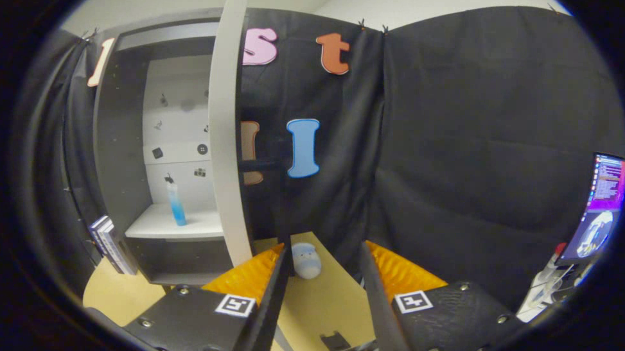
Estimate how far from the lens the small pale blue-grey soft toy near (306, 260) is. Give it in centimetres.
73.0 cm
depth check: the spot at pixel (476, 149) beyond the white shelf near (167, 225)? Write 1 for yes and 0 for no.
1
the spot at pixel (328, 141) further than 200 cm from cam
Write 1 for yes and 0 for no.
0
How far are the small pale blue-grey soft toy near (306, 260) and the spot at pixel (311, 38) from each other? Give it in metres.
1.186 m
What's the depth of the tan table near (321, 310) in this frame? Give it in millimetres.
520 mm
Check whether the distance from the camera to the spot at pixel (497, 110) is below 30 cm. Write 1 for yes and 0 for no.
0
